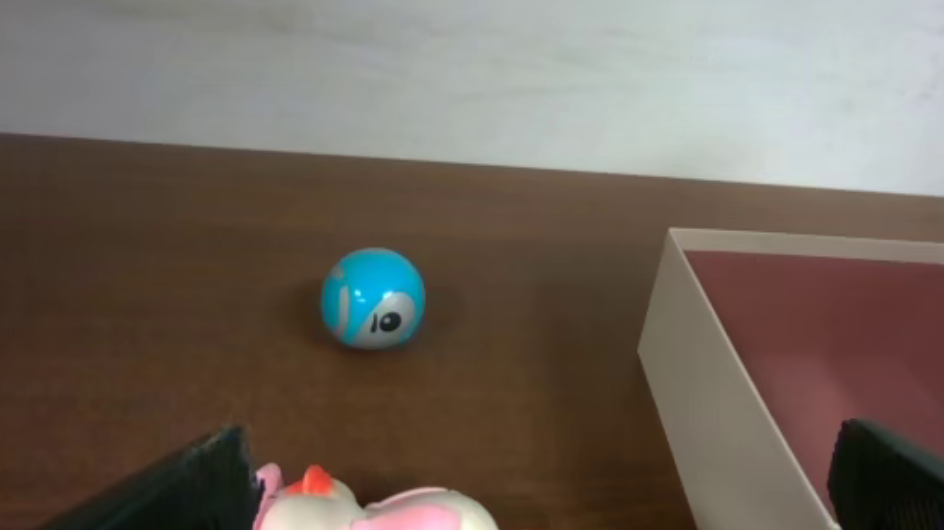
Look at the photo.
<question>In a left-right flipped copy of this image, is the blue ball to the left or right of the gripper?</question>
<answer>right</answer>
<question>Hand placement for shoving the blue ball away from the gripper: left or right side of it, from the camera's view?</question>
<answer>right</answer>
